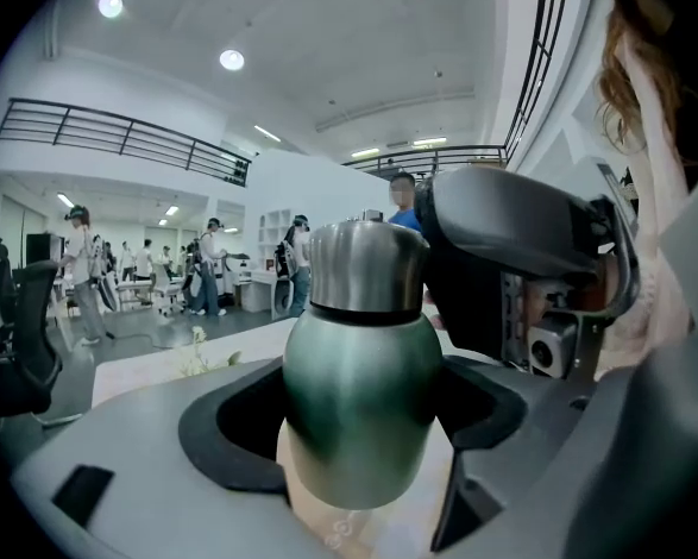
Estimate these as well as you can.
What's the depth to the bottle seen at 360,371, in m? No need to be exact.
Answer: 0.1 m
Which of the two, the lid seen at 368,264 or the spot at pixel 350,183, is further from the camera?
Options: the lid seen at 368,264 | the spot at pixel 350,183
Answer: the spot at pixel 350,183
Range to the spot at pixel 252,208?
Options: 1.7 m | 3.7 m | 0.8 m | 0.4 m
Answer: 3.7 m
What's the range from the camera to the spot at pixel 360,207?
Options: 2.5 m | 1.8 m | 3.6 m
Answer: 2.5 m
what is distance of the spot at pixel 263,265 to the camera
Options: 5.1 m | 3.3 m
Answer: 3.3 m
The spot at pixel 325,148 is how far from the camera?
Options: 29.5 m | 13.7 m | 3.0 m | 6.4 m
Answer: 6.4 m
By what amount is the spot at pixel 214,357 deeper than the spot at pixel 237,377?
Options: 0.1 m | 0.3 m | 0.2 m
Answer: 0.3 m
